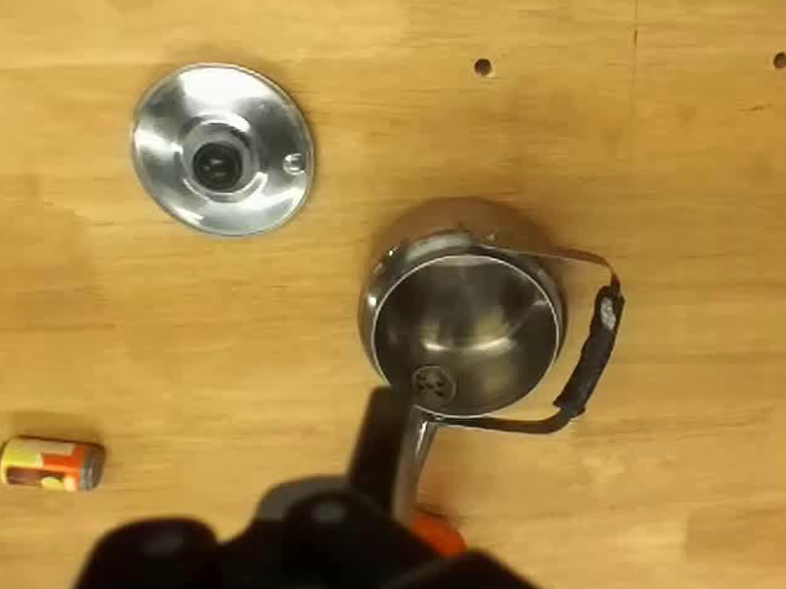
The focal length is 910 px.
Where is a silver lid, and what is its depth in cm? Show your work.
Pixel: (221, 137)
Opposite edges: (133, 150), (312, 150)
Apparent span = 312 − 133 = 179 px
Actual span ≈ 9.3 cm
Depth = focal length × actual span / apparent span = 910 × 9.3 / 179 = 47.3 cm
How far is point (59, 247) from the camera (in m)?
0.511
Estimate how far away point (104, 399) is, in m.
0.562
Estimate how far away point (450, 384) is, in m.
0.507
